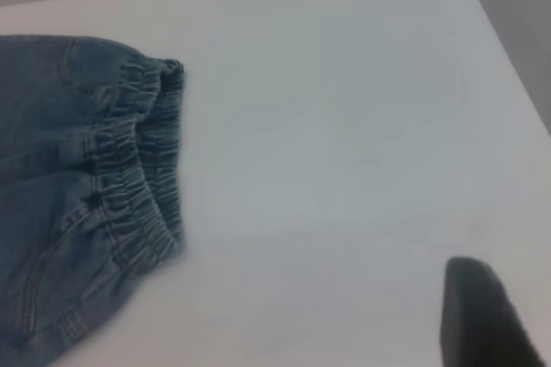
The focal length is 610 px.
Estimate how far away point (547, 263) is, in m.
0.47
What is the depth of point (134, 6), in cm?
70.6
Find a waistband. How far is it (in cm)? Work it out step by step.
Pixel: (145, 161)
Opposite edges: (94, 166), (175, 166)
Span in the image = 175 - 94 = 81 px
Physical span: about 7.1 cm
Depth = focal length * physical span / span in the image = 610 * 7.1 / 81 = 53.5 cm
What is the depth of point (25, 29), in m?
0.70
